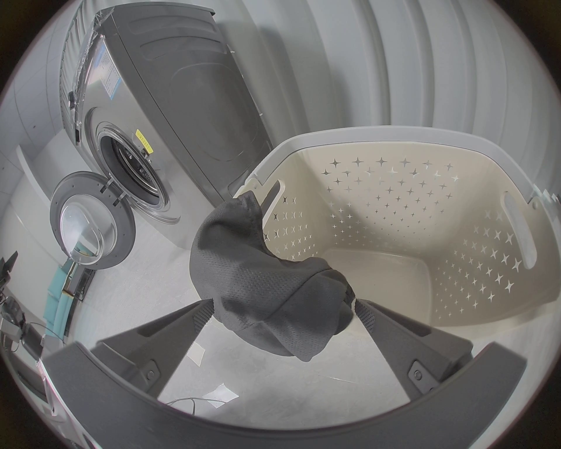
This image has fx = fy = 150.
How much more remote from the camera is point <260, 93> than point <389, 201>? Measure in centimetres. 22.2 centimetres
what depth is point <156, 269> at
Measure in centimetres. 76.3 centimetres
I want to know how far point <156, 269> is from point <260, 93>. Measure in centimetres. 110.4 centimetres
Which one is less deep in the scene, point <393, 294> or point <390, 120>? point <393, 294>
